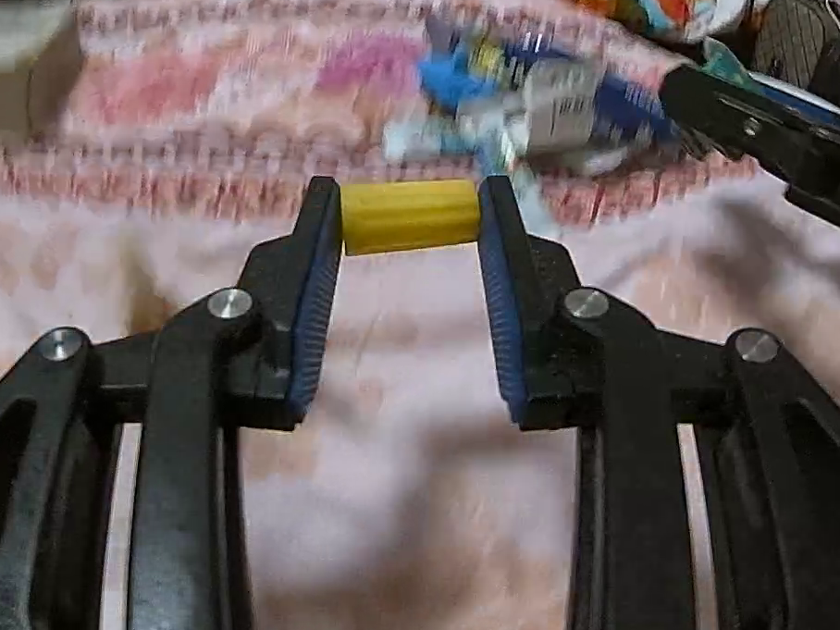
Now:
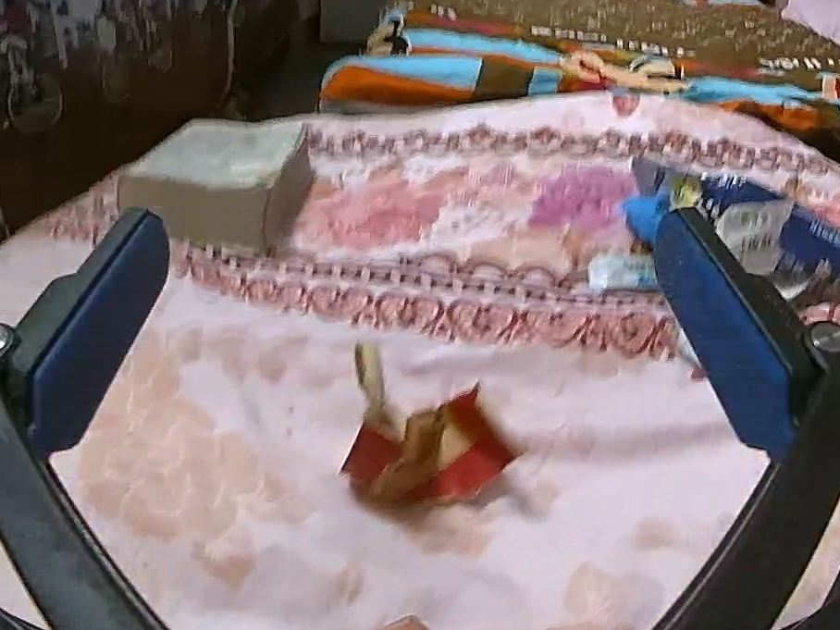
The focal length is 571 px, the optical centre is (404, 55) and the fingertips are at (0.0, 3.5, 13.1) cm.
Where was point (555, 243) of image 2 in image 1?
[345, 107]
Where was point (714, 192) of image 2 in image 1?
[517, 53]
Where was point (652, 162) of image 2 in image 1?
[446, 26]
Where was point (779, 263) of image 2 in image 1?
[594, 128]
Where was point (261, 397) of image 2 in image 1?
[36, 306]
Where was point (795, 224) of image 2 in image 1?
[607, 92]
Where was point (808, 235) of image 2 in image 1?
[623, 103]
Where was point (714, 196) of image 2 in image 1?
[517, 55]
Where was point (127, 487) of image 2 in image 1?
out of view
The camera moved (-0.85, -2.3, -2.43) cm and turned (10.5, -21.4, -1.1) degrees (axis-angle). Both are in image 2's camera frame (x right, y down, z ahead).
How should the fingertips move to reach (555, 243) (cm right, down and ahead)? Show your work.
Same point in image 1: (345, 107)
Lens distortion: too large to triangulate
Estimated depth ≈ 27.2 cm
Right of the camera ≈ 7.7 cm
Down from the camera ≈ 9.6 cm
From the fingertips = (right, down, depth) - fingertips = (7.7, 9.6, 27.2) - (0.0, 3.5, 13.1) = (7.7, 6.1, 14.1) cm
Would closing now pinch that exact spot? no
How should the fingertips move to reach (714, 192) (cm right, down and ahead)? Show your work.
Same point in image 1: (517, 53)
Lens distortion: too large to triangulate
Estimated depth ≈ 26.3 cm
Right of the camera ≈ 16.4 cm
Down from the camera ≈ 7.2 cm
From the fingertips = (right, down, depth) - fingertips = (16.4, 7.2, 26.3) - (0.0, 3.5, 13.1) = (16.4, 3.7, 13.2) cm
Would closing now pinch that exact spot? no
